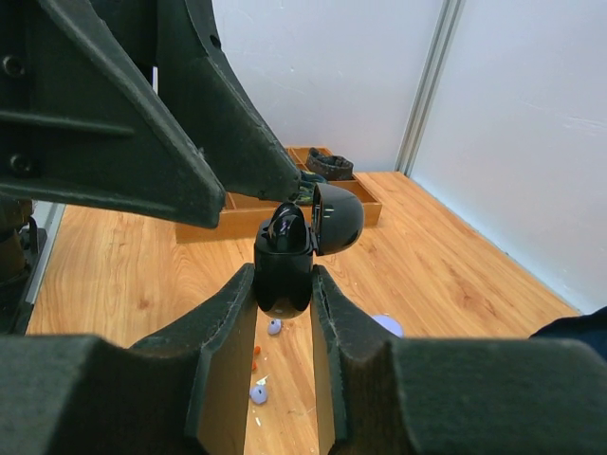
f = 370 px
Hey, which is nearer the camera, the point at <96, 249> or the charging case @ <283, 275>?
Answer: The charging case @ <283, 275>
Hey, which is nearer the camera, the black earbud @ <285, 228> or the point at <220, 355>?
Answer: The point at <220, 355>
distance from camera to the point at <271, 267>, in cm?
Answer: 11.8 cm
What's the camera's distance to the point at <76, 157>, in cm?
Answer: 11.5 cm
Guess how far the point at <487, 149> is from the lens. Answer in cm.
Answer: 70.7 cm
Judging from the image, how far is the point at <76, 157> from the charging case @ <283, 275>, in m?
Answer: 0.075 m
